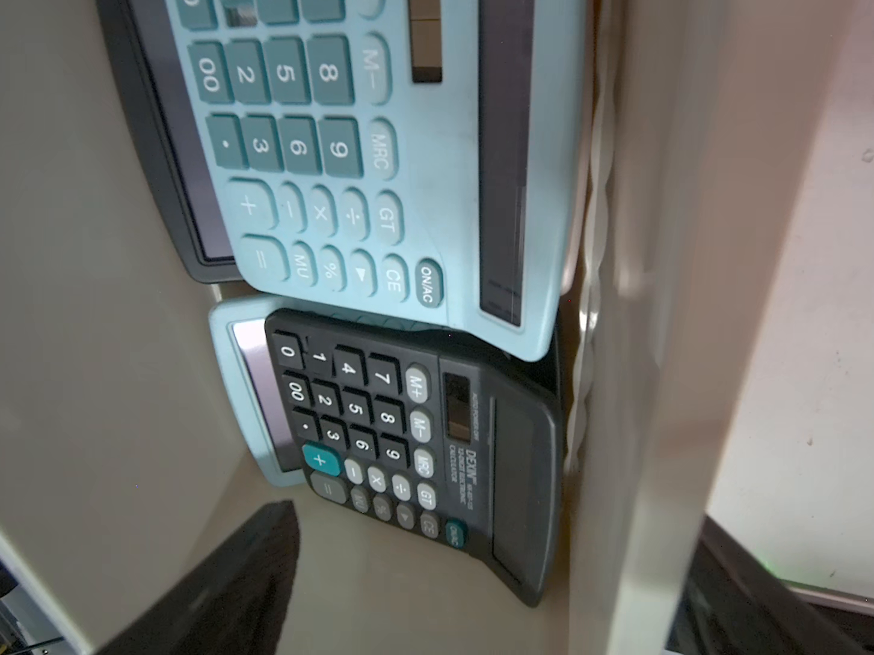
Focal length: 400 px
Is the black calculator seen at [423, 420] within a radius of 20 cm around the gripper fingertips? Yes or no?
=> yes
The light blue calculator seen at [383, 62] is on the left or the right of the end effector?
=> left
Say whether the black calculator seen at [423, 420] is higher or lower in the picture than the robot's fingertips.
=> higher
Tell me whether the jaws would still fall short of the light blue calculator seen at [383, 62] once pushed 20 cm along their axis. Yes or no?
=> no
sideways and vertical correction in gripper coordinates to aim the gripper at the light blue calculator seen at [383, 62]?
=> 3.2 cm to the left, 9.3 cm up
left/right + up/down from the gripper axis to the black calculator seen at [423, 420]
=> 2.9 cm to the left, 3.6 cm down
